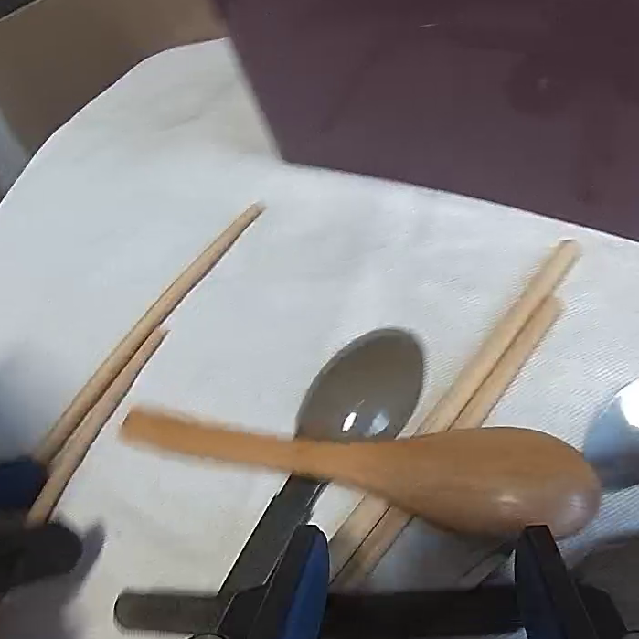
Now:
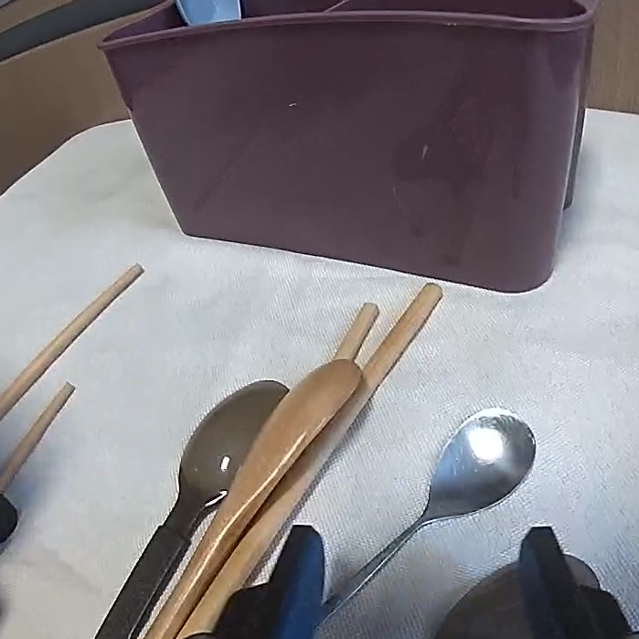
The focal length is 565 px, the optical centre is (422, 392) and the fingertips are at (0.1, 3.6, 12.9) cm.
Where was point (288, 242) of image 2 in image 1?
[405, 174]
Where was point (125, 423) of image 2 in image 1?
[230, 370]
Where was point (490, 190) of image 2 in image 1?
[635, 133]
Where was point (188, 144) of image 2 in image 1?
[288, 63]
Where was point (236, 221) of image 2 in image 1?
[347, 150]
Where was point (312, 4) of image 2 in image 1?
out of view
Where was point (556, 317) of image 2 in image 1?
out of view
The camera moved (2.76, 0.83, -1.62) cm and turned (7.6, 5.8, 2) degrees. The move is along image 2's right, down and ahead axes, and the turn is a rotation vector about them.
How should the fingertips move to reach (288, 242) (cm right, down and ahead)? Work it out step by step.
Same point in image 1: (405, 174)
Lens distortion: too large to triangulate
Estimated depth: about 22.8 cm
Right of the camera: about -5.7 cm
Down from the camera: about -6.3 cm
Offset = (right, down, depth) - fingertips = (-5.7, -6.3, 22.8) - (0.1, 3.6, 12.9) = (-5.8, -9.9, 9.9) cm
Between the fingers? no
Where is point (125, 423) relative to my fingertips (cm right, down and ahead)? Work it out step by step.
Same point in image 1: (230, 370)
Lens distortion: too large to triangulate
Estimated depth: about 19.9 cm
Right of the camera: about -11.6 cm
Down from the camera: about 1.2 cm
Offset = (right, down, depth) - fingertips = (-11.6, 1.2, 19.9) - (0.1, 3.6, 12.9) = (-11.7, -2.4, 7.0) cm
Between the fingers? no
